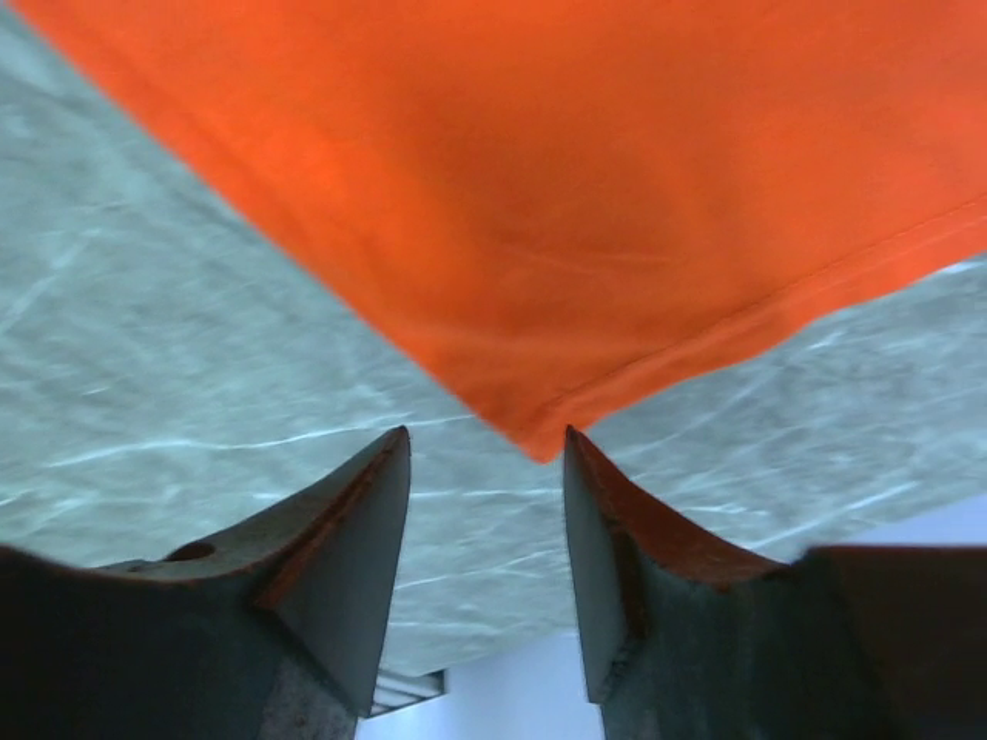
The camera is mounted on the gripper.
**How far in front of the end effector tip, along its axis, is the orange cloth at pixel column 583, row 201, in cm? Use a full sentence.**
The approach depth from the fingertips to the orange cloth at pixel column 583, row 201 is about 3.3 centimeters.

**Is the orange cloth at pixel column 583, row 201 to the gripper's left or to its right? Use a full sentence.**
The lateral correction needed for the orange cloth at pixel column 583, row 201 is to the right.

